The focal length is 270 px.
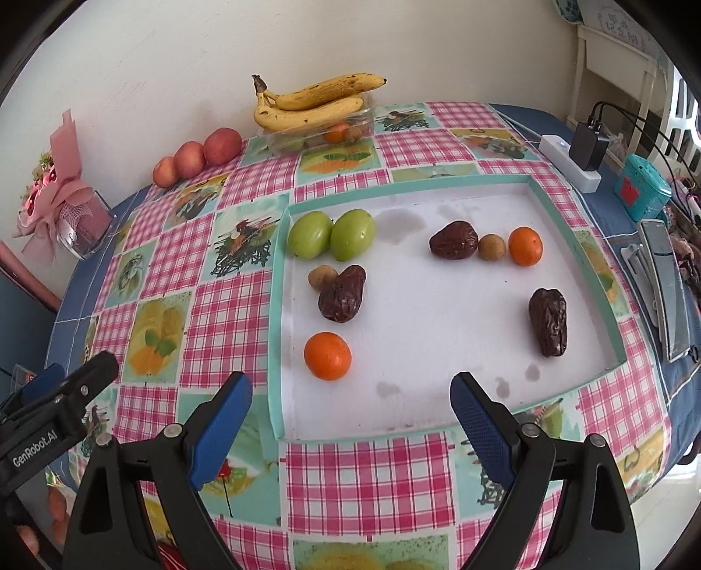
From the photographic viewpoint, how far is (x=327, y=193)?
12.01 inches

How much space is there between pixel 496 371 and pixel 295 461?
0.166 m

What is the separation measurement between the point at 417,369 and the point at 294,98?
0.410m

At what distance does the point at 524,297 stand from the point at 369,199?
18.1 cm

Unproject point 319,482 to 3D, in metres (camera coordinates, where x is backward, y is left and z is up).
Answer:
(-0.164, 0.022, -0.131)

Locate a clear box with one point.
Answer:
(363,122)

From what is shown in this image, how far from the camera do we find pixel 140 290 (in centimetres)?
30.5

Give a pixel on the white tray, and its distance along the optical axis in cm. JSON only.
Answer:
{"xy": [280, 333], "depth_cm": 21.3}

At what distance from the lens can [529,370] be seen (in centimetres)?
17.1

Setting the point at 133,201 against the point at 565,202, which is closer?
the point at 565,202

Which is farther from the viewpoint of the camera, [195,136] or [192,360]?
[195,136]

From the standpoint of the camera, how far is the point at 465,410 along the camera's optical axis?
0.306 ft

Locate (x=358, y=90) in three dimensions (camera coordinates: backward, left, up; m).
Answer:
(-0.320, -0.013, 0.323)

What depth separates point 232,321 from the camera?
247 mm

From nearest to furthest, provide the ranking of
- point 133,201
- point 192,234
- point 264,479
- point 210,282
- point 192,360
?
point 264,479
point 192,360
point 210,282
point 192,234
point 133,201

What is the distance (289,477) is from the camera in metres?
0.168

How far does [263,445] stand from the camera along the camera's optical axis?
184mm

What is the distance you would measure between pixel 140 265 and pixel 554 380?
21.19 inches

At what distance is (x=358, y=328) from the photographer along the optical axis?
0.709 ft
